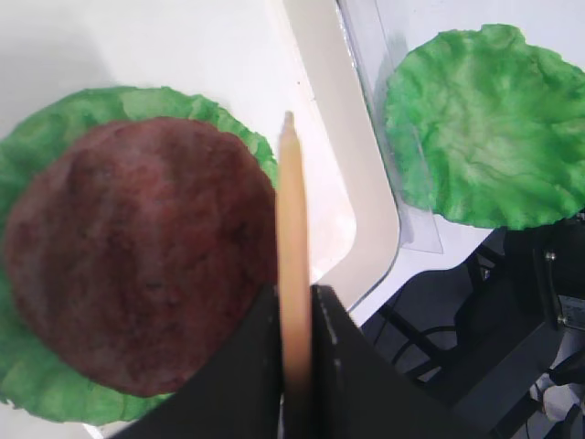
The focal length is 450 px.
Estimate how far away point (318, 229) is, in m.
0.237
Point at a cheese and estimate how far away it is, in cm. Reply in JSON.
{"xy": [292, 248], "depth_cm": 8.9}
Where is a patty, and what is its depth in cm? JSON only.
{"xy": [138, 265], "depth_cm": 13.6}
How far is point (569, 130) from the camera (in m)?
0.212
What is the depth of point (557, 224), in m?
0.383
